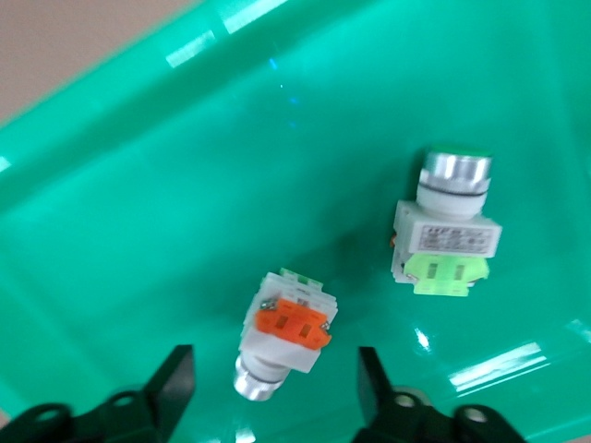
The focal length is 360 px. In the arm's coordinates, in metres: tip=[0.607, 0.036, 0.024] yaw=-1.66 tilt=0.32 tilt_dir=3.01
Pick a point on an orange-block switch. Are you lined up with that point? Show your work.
Orange-block switch: at (285, 328)
Going straight down, the gripper lands at: (275, 360)
Error right in the image ≈ 0.005 m
Error up in the image ≈ 0.018 m
Image right, in the arm's axes = (cos(yaw), sin(yaw)) = (cos(-1.66), sin(-1.66)) = (-0.089, -0.996)
Image up, in the arm's axes = (-sin(yaw), cos(yaw)) = (0.996, -0.089)
Move = error right × image right + error up × image up = 0.005 × (-0.089, -0.996) + 0.018 × (0.996, -0.089) = (0.017, -0.007) m
New position = tip + move = (0.607, 0.036) + (0.017, -0.007) = (0.624, 0.029) m
Distance to move = √(0.017² + (-0.007)²) = 0.018 m
Lined up (within 0.02 m)? 0.018 < 0.02, so yes
